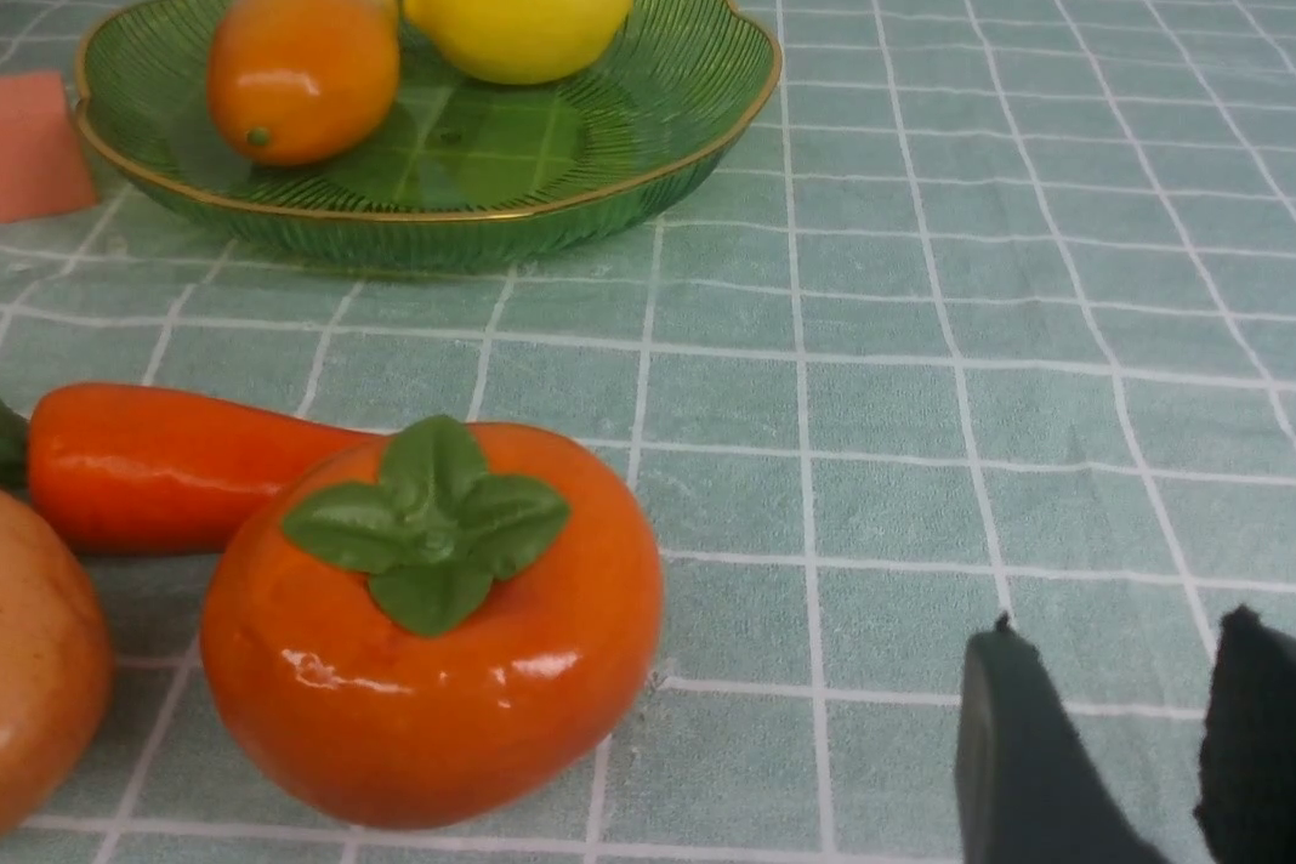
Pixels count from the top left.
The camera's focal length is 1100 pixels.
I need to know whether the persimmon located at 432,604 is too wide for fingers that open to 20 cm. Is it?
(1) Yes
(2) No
2
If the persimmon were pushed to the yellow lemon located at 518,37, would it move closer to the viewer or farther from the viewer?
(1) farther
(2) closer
1
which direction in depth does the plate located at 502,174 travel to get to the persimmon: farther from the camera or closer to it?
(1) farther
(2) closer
2
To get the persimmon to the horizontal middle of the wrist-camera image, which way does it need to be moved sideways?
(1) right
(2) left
1
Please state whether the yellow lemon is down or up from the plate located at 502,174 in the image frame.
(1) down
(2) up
2
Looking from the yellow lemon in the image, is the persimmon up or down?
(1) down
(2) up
1
